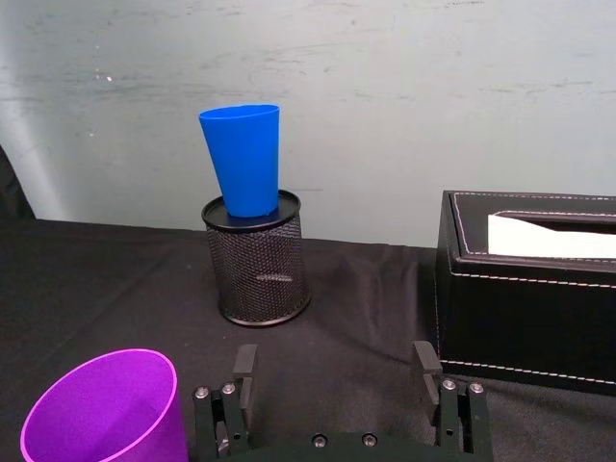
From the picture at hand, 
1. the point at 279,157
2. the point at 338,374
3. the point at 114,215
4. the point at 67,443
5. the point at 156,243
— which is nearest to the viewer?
the point at 67,443

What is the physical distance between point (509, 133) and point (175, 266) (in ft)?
1.901

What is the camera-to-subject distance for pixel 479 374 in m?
0.265

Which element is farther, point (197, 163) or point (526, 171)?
point (197, 163)

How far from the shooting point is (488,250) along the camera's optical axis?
0.238 meters

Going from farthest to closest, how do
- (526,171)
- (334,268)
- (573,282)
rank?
(526,171), (334,268), (573,282)

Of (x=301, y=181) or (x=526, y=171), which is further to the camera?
(x=301, y=181)

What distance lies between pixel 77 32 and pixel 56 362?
71.3 centimetres

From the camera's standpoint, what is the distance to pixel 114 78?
76.9 cm

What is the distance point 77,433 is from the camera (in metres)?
0.184

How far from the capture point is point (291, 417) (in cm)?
24.5

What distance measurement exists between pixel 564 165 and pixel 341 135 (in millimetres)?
391

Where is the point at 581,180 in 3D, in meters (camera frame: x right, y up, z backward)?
(0.478, 0.089, -0.654)

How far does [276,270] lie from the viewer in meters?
0.308

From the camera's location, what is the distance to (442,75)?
62.9 centimetres

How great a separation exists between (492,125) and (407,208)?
0.209 m

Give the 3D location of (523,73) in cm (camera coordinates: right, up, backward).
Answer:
(34.5, 25.3, -60.2)

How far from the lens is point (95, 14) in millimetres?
718

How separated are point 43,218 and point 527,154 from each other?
1.140 metres

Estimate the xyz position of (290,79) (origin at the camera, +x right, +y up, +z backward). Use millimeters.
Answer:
(-32, 277, -689)

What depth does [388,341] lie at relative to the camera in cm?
30.4

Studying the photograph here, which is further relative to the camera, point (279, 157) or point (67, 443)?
point (279, 157)

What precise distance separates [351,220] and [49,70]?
71.5 centimetres
